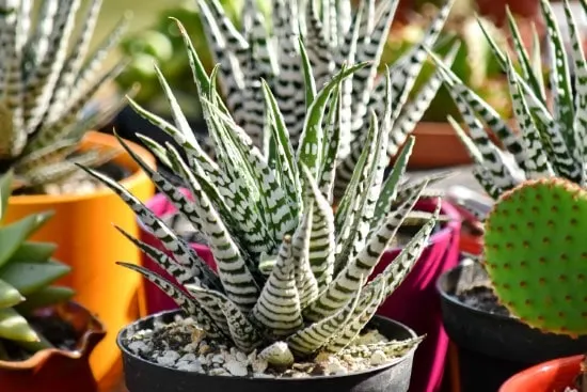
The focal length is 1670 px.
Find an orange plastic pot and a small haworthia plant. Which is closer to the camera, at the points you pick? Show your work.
Orange plastic pot: pixel (96, 246), depth ≈ 65.4 cm
Small haworthia plant: pixel (280, 222), depth ≈ 50.9 cm
Depths: 50.9 < 65.4
Closer to the camera: small haworthia plant
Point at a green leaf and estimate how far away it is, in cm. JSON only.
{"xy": [316, 122], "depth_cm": 49.6}
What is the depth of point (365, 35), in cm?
60.6
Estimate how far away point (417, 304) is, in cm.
59.0
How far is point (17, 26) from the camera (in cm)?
66.9
